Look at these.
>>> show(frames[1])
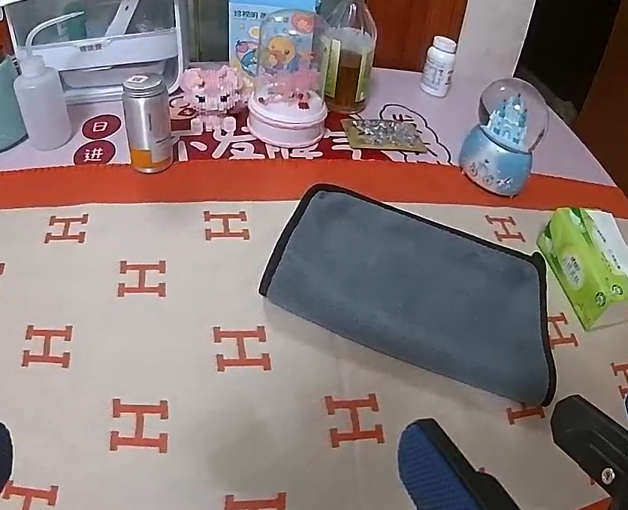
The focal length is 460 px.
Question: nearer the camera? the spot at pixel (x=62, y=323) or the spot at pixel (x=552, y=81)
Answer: spot at pixel (x=62, y=323)

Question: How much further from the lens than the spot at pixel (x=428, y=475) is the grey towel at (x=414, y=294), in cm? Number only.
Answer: 35.1

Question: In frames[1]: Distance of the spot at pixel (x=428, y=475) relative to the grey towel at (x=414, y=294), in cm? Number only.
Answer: 35.8

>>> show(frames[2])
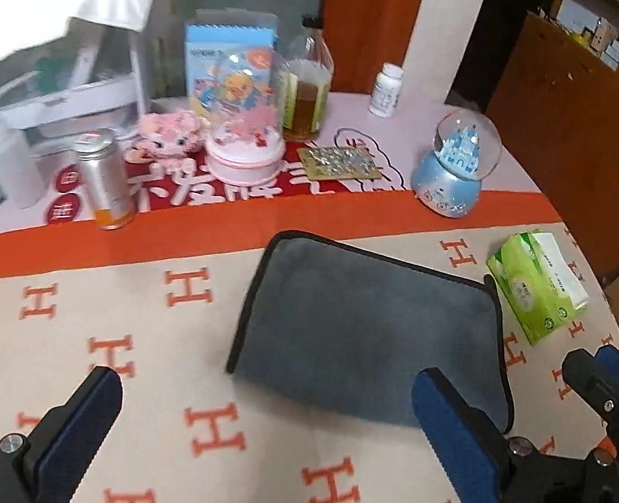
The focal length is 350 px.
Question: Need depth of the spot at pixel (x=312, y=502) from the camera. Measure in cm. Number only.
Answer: 23.9

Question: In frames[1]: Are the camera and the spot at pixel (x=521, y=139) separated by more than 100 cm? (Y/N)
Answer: N

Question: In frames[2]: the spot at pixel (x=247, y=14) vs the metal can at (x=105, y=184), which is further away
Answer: spot at pixel (x=247, y=14)

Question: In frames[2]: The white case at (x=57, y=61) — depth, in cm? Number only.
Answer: 32.2

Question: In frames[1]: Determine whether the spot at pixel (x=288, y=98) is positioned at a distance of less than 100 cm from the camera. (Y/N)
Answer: Y

